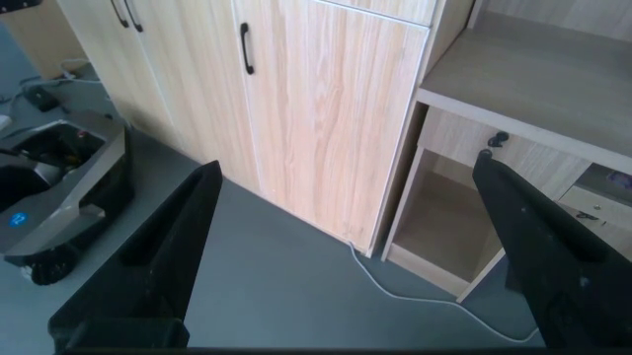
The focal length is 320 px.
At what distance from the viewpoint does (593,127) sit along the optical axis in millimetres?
537

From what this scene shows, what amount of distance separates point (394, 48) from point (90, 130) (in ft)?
3.299

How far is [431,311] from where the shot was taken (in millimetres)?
977

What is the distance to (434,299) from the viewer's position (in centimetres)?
100.1

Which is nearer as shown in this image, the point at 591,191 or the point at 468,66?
the point at 591,191

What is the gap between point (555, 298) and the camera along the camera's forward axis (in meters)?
0.084

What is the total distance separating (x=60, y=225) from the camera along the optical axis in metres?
0.892

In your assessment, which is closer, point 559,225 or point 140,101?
point 559,225

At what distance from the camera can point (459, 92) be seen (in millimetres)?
589

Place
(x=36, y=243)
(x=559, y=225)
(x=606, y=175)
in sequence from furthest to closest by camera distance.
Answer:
(x=36, y=243) → (x=606, y=175) → (x=559, y=225)

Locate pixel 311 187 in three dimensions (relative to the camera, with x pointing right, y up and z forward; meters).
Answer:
(-0.008, -0.009, 0.946)

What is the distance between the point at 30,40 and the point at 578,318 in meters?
1.962

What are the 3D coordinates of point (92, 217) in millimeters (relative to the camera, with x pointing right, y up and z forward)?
(-669, -98, 967)

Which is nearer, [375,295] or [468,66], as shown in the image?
[468,66]

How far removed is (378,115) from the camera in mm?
674

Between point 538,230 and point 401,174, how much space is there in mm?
729

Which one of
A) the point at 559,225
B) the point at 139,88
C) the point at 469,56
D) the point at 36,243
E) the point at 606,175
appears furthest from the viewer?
the point at 139,88

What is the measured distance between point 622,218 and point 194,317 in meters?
1.026

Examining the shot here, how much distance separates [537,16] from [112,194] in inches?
50.82

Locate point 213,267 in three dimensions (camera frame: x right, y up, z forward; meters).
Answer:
(-0.321, -0.266, 1.030)

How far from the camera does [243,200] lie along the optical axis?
46.61 inches

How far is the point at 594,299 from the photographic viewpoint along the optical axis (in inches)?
2.80

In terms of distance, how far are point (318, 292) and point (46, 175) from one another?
88.8 centimetres
